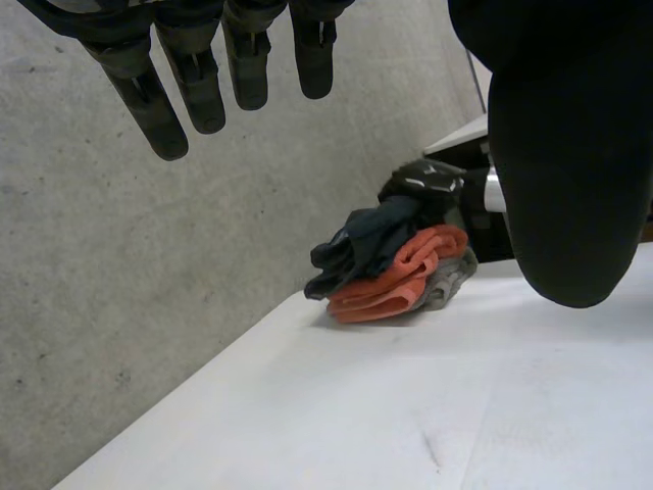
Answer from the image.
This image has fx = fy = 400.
<question>Estimate the camera's range to the orange cloth at pixel 393,281. In cm, please. No need to be exact. Write numbers in words.</question>
<answer>fifty-seven centimetres</answer>
<question>How far back from the lens is the dark cloth at pixel 362,240? In cm, please. No need to be exact. Write numbers in words.</question>
<answer>fifty-six centimetres</answer>
<question>Pixel 413,405 closer than 20 centimetres to the lens? Yes or no?</question>
<answer>no</answer>
<question>what's the real distance pixel 242,205 to the dark cloth at pixel 362,240
In cm, please. No need to be exact. Write numbers in words.</question>
<answer>forty-one centimetres</answer>
<question>Not the pixel distance, the real one: how far is the orange cloth at pixel 393,281 from pixel 89,133? In cm, please. No need to be exact. Write numbers in words.</question>
<answer>fifty-five centimetres</answer>
<question>Work out how far pixel 77,278 is from pixel 414,254. In cm, please. No need to be exact. Write numbers in words.</question>
<answer>fifty-one centimetres</answer>
